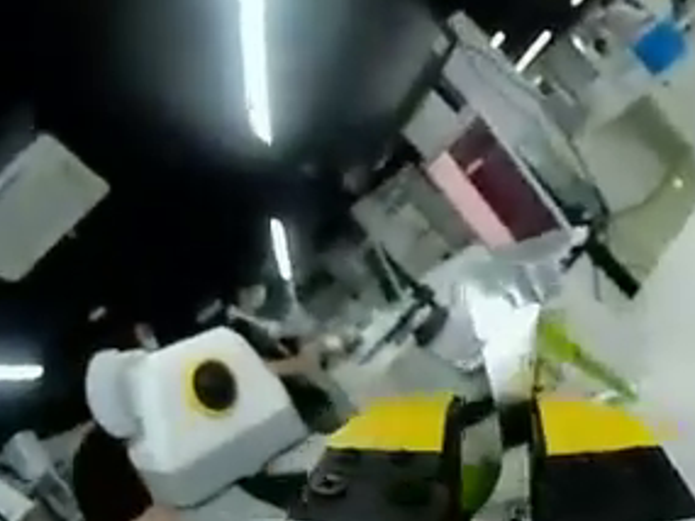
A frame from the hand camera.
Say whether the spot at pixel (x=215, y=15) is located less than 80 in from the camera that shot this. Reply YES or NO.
NO
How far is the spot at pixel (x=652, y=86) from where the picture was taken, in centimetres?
Roughly 249.8 cm
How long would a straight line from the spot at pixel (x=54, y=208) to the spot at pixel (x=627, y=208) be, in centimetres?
Roughly 382.2 cm
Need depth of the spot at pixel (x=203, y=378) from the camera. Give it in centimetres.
Roughly 21.3 cm
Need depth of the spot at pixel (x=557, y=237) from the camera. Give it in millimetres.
Roughly 712 mm
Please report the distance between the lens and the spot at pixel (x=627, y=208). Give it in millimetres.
Roughly 3332 mm
